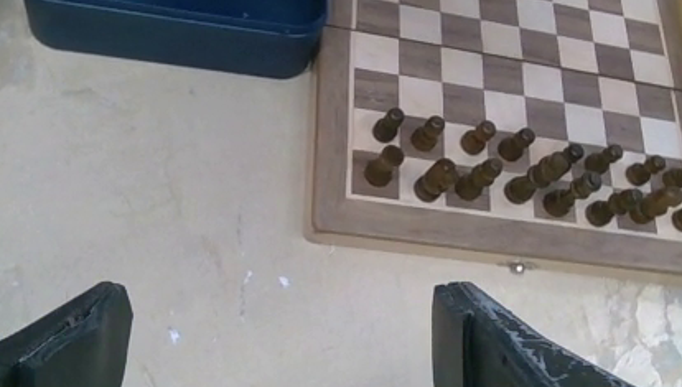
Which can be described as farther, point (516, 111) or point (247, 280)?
point (516, 111)

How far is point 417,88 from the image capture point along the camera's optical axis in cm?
47.2

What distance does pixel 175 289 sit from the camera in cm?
40.8

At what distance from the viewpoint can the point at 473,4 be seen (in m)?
0.512

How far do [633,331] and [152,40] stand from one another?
1.201 feet

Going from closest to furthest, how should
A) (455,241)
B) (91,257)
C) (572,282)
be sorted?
1. (91,257)
2. (455,241)
3. (572,282)

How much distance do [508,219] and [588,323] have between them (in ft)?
0.297

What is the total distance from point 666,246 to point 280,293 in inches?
10.32

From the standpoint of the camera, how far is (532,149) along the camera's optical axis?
47.8 centimetres

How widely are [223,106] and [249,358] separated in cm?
16.1

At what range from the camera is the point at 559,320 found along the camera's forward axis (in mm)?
466

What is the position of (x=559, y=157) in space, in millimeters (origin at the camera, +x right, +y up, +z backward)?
(143, 24, -468)

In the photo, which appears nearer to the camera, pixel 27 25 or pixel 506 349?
pixel 506 349

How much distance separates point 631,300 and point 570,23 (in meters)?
0.206

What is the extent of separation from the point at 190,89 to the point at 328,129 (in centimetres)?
9.5

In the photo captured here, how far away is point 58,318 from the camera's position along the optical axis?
11.6 centimetres

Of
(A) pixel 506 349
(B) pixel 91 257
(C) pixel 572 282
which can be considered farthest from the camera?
(C) pixel 572 282

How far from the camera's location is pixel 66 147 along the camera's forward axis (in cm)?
42.1

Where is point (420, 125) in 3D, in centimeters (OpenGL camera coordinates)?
(5.2, 4.4, -46.2)

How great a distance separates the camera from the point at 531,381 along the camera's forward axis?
9.3 cm

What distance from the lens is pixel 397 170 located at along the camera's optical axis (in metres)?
0.446

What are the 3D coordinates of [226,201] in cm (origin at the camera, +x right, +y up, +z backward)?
(-7.1, -0.5, -43.5)

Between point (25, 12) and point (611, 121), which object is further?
point (611, 121)
